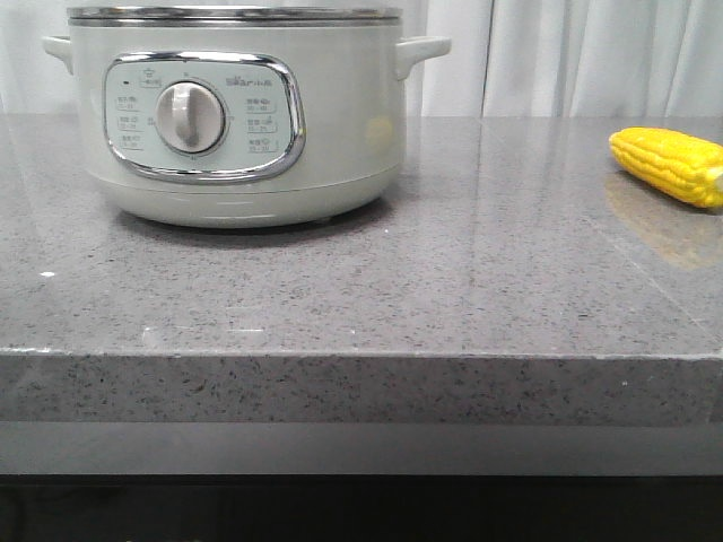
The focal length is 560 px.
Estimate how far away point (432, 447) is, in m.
0.30
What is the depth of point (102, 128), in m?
0.36
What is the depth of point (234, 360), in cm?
25.3
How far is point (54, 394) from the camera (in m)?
0.26
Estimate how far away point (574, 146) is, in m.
0.85
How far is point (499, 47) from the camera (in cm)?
79.4
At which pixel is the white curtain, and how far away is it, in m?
(504, 59), 0.801 m
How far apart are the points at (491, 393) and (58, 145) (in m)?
0.83
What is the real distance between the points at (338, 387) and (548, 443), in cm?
12.2
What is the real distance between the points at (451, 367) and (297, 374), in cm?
7.0
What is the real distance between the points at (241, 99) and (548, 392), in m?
0.23
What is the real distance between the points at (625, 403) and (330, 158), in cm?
21.8
